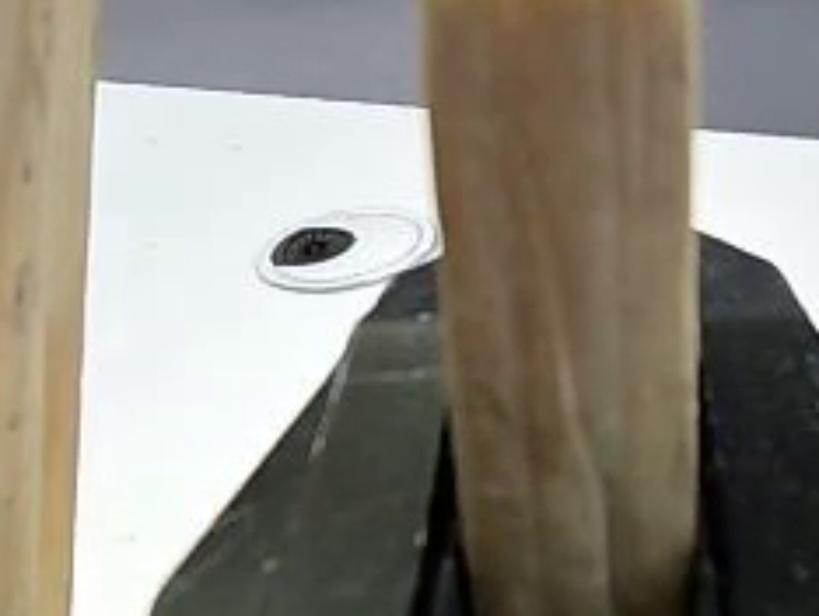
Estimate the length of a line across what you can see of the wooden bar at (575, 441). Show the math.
Physical size ≈ 1.3 cm
Edge pixels: (453, 441), (698, 441)
Apparent size = 698 - 453 = 245 px
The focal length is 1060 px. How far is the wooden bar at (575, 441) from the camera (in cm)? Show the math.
Distance from the camera = focal length * physical size / apparent size = 1060 * 1.3 / 245 = 5.6 cm
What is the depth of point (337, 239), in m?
0.421
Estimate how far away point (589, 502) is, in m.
0.057
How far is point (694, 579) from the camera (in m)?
0.059
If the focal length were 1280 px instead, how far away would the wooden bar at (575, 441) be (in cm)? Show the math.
Distance from the camera = focal length * physical size / apparent size = 1280 * 1.3 / 245 = 6.8 cm
